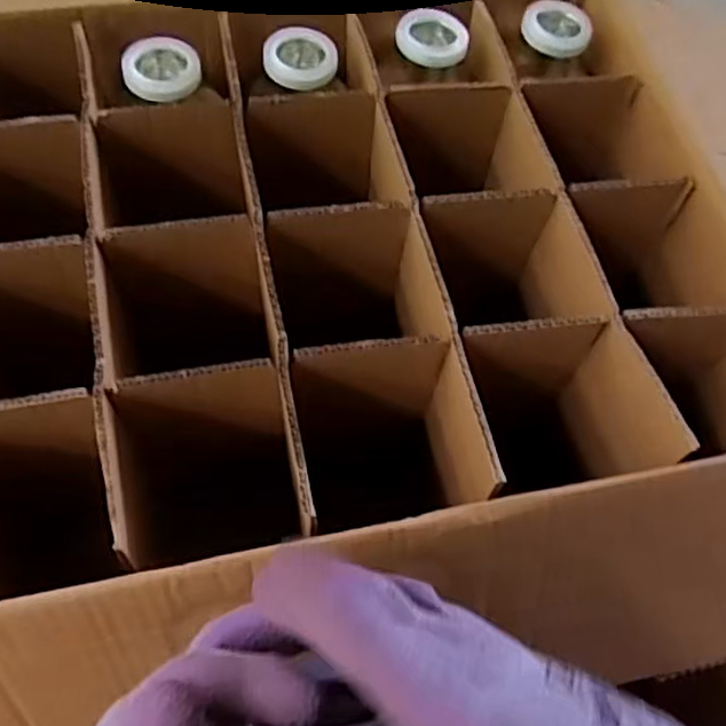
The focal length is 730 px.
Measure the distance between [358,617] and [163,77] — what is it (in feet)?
1.509

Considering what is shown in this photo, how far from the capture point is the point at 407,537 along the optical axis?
372 millimetres

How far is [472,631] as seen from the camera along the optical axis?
0.801ft

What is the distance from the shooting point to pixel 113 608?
1.170ft

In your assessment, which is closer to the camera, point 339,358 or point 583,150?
point 339,358

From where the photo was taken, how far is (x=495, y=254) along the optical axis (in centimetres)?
55.0

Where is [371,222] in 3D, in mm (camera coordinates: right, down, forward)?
(6, -92, 481)

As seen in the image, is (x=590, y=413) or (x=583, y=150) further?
(x=583, y=150)

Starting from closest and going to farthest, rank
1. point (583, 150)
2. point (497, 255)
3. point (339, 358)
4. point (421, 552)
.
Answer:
point (421, 552)
point (339, 358)
point (497, 255)
point (583, 150)

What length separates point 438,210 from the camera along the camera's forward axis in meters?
0.484

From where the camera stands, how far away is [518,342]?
441mm

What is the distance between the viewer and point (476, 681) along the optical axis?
202 millimetres

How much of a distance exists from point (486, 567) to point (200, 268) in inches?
10.09

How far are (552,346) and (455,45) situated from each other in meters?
0.263

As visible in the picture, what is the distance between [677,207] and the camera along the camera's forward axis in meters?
0.526

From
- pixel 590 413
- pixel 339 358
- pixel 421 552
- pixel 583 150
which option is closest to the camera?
pixel 421 552

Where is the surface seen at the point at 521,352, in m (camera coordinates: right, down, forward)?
(0.096, -0.007, 0.445)

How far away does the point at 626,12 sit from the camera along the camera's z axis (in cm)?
55.8

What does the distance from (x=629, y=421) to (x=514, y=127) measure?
236 millimetres

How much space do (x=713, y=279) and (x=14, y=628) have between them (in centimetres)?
47.3

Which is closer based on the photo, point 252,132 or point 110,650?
point 110,650

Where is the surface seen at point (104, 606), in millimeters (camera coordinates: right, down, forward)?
(-125, 118, 354)

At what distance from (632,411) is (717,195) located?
161 mm
